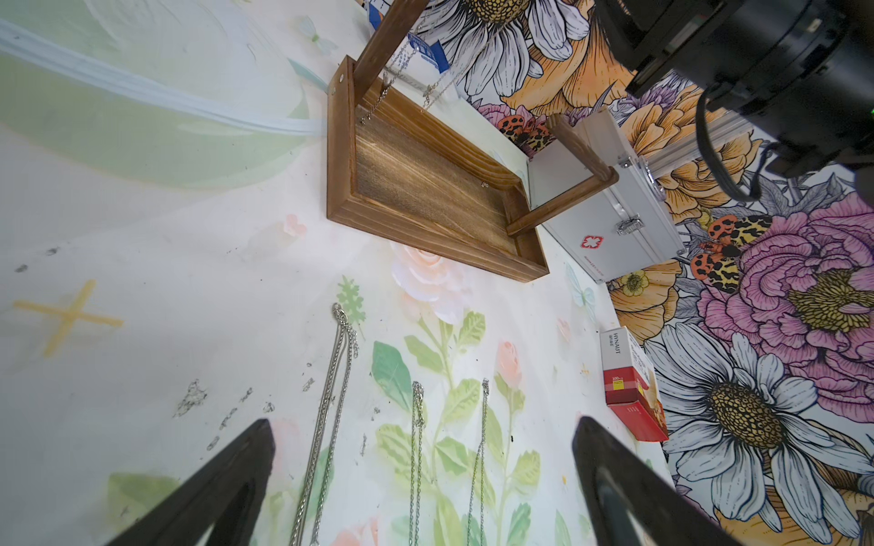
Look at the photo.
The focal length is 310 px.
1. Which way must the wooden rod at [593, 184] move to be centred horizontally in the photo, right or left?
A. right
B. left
B
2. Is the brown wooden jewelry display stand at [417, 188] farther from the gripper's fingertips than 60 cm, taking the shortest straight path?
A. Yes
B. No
B
